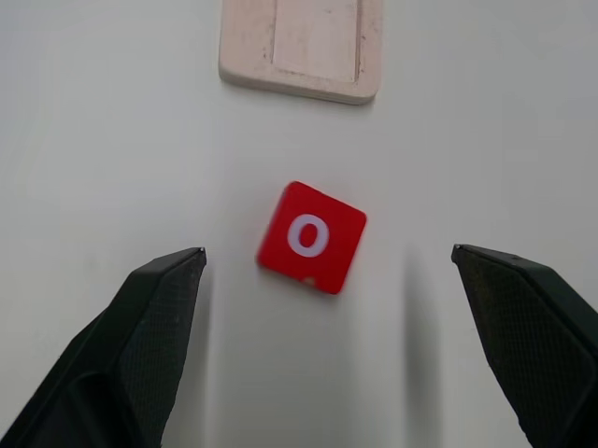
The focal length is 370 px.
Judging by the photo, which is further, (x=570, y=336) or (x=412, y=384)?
(x=412, y=384)

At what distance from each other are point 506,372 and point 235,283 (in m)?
0.084

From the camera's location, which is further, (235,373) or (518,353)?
(235,373)

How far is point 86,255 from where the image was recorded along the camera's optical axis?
11.9cm

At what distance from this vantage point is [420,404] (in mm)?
145

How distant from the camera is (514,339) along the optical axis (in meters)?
0.075

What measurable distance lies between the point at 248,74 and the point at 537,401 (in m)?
0.124

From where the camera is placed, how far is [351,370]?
0.138m

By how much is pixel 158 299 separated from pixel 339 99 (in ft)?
0.345

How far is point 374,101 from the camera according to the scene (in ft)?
0.499

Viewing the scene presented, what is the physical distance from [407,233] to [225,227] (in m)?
0.072

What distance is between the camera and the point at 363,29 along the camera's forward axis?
14.6cm

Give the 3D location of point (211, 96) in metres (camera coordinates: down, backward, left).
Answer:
(-0.046, -0.134, 0.030)

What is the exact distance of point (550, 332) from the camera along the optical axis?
0.065 m

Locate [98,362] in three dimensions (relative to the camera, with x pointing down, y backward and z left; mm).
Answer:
(22, -57, 31)

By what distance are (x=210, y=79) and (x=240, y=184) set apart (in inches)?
1.59

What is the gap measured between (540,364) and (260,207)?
0.305ft

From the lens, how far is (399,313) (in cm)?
14.6

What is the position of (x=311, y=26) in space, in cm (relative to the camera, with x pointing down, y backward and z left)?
(-7.5, -14.2, -0.6)

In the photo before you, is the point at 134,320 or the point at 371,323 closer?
the point at 134,320

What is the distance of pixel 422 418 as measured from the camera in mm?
145
